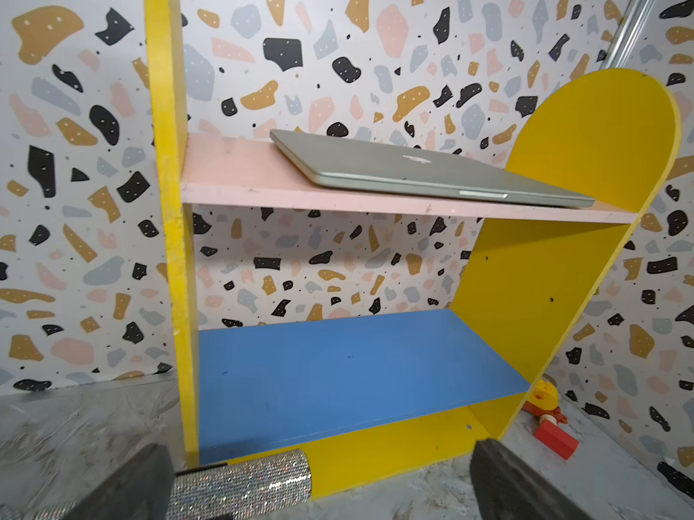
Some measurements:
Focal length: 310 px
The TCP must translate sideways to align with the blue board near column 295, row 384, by 3.5 cm left.
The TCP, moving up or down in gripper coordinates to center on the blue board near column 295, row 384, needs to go 21.4 cm down.
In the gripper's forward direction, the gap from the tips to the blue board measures 25.0 cm.
